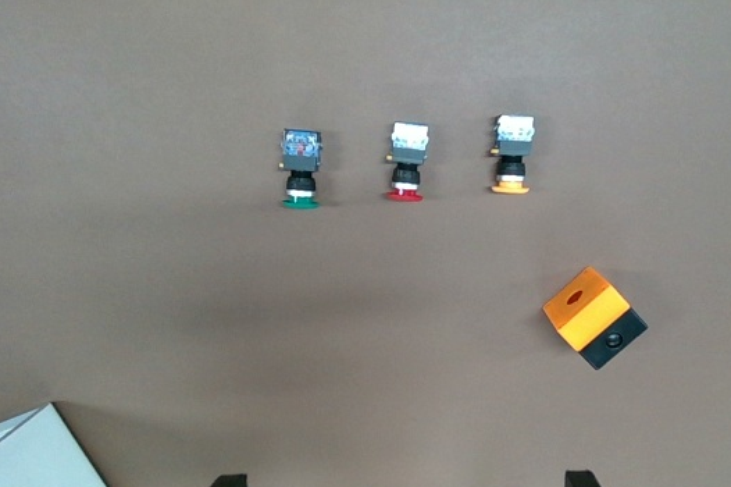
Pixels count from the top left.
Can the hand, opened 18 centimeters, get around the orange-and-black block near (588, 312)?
Yep.
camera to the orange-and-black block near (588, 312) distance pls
That's 545 millimeters.
